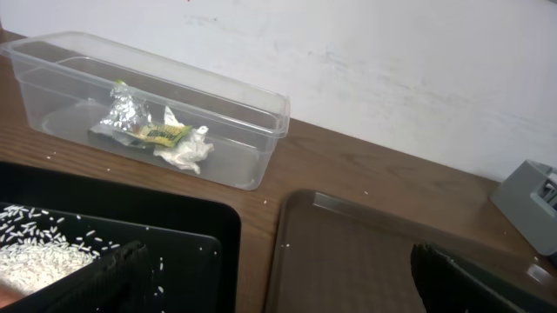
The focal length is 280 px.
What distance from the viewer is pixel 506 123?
23.98 inches

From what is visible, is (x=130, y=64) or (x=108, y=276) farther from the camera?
(x=130, y=64)

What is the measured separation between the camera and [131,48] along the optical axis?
0.41 m

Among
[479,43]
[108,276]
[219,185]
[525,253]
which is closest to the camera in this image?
[108,276]

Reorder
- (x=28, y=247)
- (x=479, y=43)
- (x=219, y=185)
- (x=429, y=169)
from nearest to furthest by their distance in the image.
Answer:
(x=28, y=247) < (x=219, y=185) < (x=479, y=43) < (x=429, y=169)

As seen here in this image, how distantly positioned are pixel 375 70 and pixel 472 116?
0.795 feet

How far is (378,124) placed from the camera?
24.55 inches

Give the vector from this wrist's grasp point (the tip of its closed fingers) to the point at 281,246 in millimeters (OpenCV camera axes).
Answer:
(2, 64, 214)

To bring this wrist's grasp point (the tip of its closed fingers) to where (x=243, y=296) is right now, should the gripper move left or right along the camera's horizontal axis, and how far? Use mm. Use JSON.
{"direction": "left", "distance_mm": 32}

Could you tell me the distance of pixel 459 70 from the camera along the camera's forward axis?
0.56 m

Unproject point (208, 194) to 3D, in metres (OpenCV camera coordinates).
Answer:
(-0.089, 0.045, 0.346)

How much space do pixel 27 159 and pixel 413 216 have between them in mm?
513

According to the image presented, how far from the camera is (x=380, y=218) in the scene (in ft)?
1.32

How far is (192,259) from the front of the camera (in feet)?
0.86

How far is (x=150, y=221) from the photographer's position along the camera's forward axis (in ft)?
0.91

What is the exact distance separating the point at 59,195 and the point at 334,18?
0.50 metres

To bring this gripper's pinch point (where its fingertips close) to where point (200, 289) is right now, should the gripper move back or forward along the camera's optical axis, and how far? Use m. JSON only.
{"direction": "forward", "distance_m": 0.145}

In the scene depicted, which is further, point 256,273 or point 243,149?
point 243,149

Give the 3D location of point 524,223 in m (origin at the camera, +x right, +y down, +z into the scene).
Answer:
(0.435, 0.119, 0.500)

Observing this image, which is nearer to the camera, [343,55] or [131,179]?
[131,179]

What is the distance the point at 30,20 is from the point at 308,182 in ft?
2.05

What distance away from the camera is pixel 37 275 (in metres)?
0.21

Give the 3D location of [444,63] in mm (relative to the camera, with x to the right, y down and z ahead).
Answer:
(323, -184, 554)

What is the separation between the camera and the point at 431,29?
1.722 ft

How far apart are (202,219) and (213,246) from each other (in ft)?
0.10

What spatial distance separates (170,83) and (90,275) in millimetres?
403

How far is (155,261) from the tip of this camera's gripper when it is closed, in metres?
0.20
